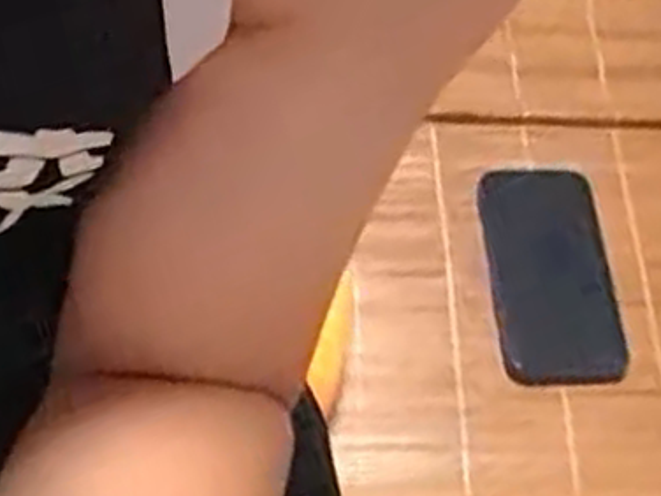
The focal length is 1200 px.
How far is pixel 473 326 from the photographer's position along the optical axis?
0.758m

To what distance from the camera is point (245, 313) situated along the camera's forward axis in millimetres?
373

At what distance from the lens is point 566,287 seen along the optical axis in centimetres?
77.4

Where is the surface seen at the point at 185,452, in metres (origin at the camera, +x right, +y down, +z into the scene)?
(-0.043, 0.061, 0.356)

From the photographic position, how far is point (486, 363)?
750 millimetres

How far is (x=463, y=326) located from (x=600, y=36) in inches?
10.64

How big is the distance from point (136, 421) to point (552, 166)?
1.706 feet

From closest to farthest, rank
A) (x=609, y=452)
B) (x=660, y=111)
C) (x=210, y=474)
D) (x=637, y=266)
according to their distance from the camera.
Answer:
(x=210, y=474), (x=609, y=452), (x=637, y=266), (x=660, y=111)

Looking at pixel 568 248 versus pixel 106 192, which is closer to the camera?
pixel 106 192

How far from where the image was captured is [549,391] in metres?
0.737

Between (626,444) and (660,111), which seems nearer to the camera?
(626,444)

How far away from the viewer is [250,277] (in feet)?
1.210

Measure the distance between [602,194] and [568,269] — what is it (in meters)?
0.066

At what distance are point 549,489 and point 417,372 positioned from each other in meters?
0.104

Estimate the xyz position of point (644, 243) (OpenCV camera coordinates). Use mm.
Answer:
(202, -3, 799)

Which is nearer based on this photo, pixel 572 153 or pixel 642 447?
pixel 642 447

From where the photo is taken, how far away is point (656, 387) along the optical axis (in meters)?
0.739

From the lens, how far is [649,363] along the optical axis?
74.8 cm

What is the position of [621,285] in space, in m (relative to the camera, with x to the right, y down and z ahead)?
(0.183, 0.024, 0.777)

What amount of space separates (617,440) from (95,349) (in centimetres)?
42.2

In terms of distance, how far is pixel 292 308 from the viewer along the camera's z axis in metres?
0.373

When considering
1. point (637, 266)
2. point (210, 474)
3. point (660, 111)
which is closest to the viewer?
point (210, 474)

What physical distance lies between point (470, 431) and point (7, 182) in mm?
458
